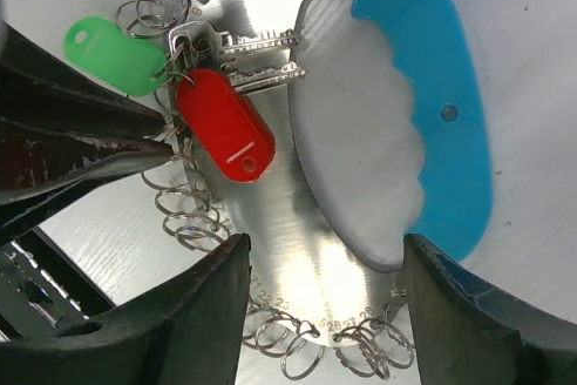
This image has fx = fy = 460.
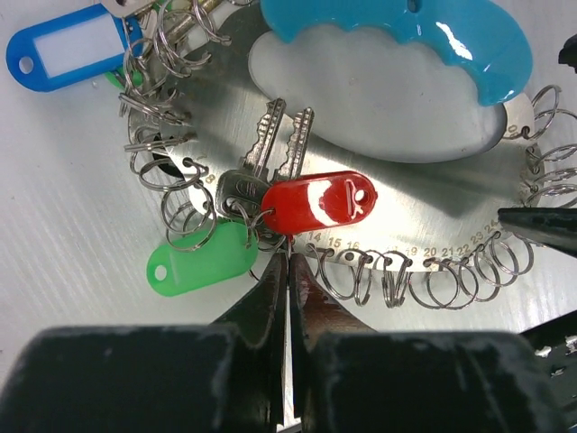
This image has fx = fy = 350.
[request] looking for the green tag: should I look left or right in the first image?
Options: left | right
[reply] left
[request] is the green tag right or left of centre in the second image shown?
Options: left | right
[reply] left
